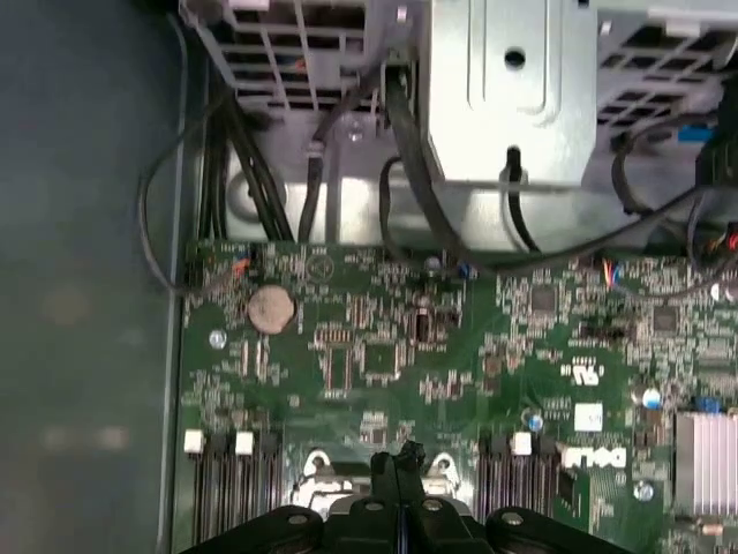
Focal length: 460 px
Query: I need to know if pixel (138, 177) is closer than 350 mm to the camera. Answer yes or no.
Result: yes
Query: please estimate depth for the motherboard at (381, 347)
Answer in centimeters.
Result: approximately 20.8 cm
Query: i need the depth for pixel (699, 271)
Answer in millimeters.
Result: approximately 211 mm
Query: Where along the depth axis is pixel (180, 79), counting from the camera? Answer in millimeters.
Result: approximately 197 mm
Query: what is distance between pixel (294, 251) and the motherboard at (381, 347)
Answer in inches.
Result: approximately 2.3 in
